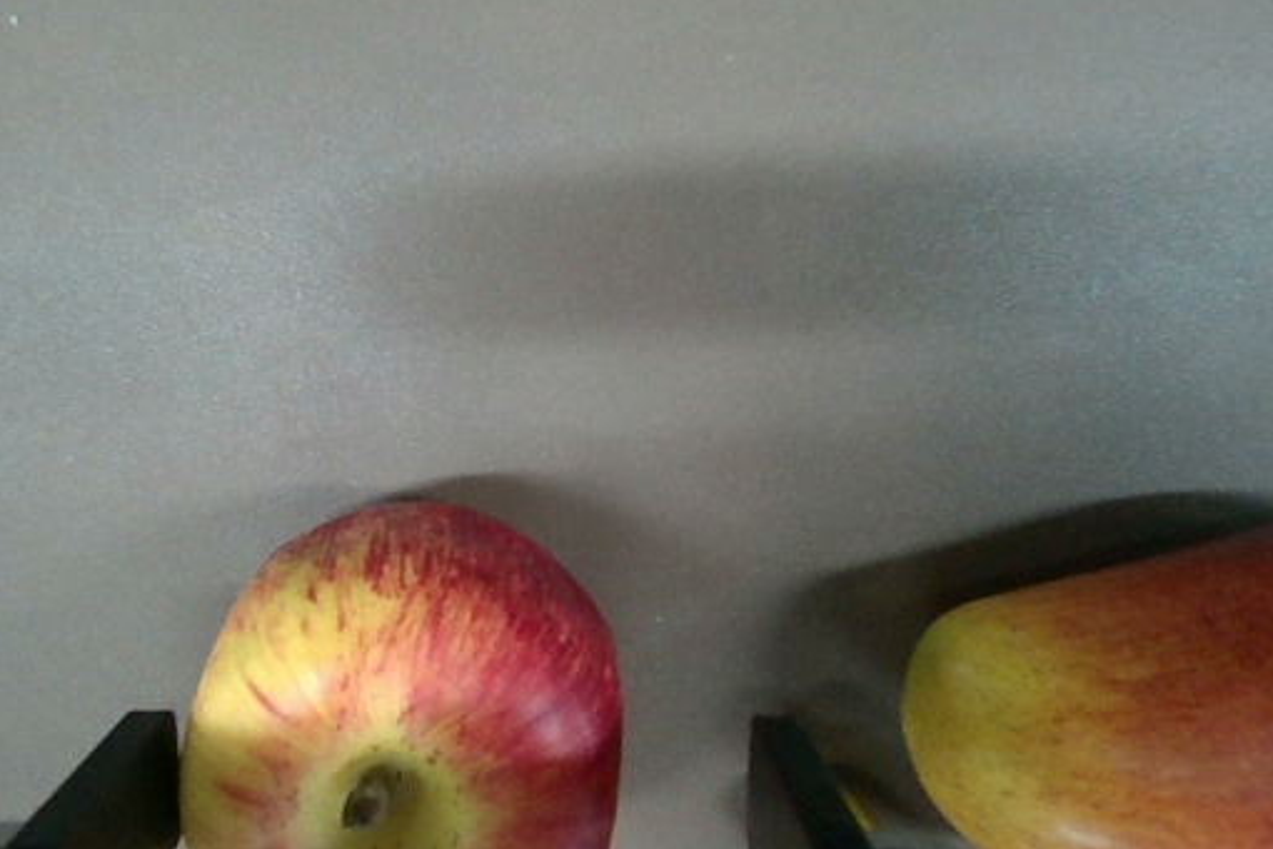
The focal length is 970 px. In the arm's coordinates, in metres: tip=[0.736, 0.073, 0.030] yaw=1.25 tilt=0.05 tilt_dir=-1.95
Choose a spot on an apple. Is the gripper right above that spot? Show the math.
Apple: pixel (408, 740)
Spot straight below the gripper: (463, 768)
Gap right in the image ≈ -0.004 m
Gap up in the image ≈ 0.018 m
Image right, in the arm's axes = (cos(yaw), sin(yaw)) = (cos(1.25), sin(1.25)) = (0.315, 0.949)
Image up, in the arm's axes = (-sin(yaw), cos(yaw)) = (-0.949, 0.315)
Move = gap right · image right + gap up · image up = -0.004 · (0.315, 0.949) + 0.018 · (-0.949, 0.315) = (-0.018, 0.002) m
Goal = tip + move = (0.736, 0.073) + (-0.018, 0.002) = (0.718, 0.075) m
Distance to move = √((-0.018)² + 0.002²) = 0.018 m
Lined up (within 0.02 m)? 0.018 < 0.02, so yes
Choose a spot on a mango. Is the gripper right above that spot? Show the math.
Mango: pixel (1131, 725)
Spot straight below the gripper: (463, 768)
Gap right in the image ≈ 0.103 m
Gap up in the image ≈ 0.012 m
Image right, in the arm's axes = (cos(yaw), sin(yaw)) = (cos(1.25), sin(1.25)) = (0.315, 0.949)
Image up, in the arm's axes = (-sin(yaw), cos(yaw)) = (-0.949, 0.315)
Move = gap right · image right + gap up · image up = 0.103 · (0.315, 0.949) + 0.012 · (-0.949, 0.315) = (0.021, 0.102) m
Goal = tip + move = (0.736, 0.073) + (0.021, 0.102) = (0.757, 0.175) m
Distance to move = √(0.021² + 0.102²) = 0.104 m
Lined up (within 0.02 m)? 0.104 ≥ 0.02, so no
